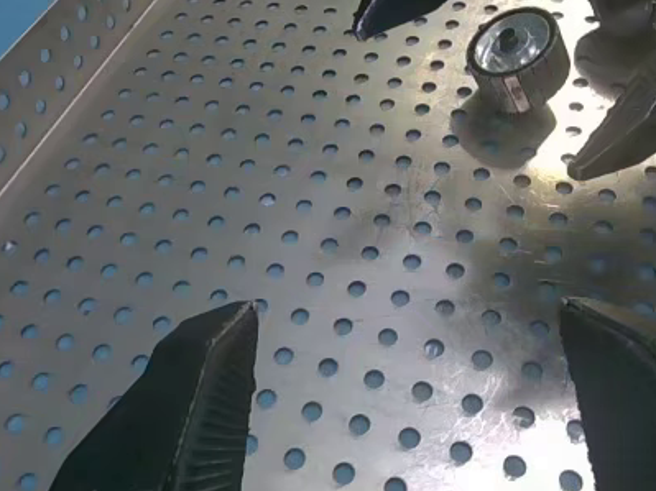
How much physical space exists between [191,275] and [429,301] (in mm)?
83

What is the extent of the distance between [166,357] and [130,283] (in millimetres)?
153

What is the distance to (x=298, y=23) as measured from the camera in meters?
0.31

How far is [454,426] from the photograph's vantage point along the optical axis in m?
0.18

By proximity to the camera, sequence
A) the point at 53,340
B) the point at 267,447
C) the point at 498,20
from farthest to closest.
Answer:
1. the point at 498,20
2. the point at 53,340
3. the point at 267,447

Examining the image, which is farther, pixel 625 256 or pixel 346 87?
pixel 346 87

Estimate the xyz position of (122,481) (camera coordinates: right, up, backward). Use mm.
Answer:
(-20, -24, -63)

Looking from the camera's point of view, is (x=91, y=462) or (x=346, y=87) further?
(x=346, y=87)

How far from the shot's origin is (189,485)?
0.07 m

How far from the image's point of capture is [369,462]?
179 millimetres

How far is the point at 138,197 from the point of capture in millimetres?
251

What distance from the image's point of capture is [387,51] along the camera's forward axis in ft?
0.94

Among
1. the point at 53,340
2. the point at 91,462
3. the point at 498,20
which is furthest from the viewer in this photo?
the point at 498,20

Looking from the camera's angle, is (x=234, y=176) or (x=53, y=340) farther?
(x=234, y=176)

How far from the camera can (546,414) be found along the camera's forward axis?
0.18 m

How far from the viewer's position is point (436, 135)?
0.827ft

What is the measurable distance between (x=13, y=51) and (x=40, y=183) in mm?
53

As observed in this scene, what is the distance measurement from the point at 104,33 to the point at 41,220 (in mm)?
104

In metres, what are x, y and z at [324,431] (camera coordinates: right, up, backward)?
(-0.001, -0.054, -0.186)

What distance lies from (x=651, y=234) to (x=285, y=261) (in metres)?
0.12

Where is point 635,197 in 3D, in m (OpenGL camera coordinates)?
(0.108, 0.017, -0.223)

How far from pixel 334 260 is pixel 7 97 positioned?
151mm

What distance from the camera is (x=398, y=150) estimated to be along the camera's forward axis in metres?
0.25
